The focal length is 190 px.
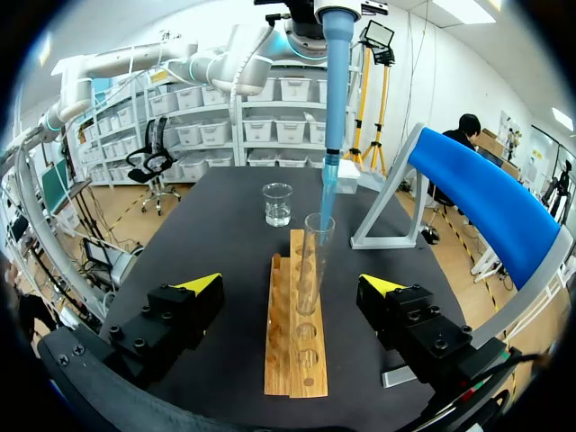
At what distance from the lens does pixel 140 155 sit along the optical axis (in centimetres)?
181.0

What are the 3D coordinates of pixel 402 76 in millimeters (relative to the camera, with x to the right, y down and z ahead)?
(1393, -1670, 1639)

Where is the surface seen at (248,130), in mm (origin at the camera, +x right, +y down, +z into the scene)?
(-423, -779, 1728)

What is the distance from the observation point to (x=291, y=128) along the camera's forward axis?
65.65 inches

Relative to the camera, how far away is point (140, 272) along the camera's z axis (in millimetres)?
291

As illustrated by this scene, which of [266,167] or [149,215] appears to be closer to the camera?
[266,167]

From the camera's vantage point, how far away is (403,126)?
6.595ft

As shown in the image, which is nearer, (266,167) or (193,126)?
(266,167)

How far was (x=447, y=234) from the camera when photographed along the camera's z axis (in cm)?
152.8

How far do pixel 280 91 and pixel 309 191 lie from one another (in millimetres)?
1474

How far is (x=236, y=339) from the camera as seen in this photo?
0.22 meters

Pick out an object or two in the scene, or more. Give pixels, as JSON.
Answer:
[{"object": "beaker", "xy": [277, 203]}, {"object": "rack", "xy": [290, 334]}]

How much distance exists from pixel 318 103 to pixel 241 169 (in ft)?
4.15

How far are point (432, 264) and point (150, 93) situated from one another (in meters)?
3.13

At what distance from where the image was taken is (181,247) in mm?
367

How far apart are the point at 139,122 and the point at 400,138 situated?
338.7cm

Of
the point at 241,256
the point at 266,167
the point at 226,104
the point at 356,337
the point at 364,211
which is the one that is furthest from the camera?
the point at 226,104

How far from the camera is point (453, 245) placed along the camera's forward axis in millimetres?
1393
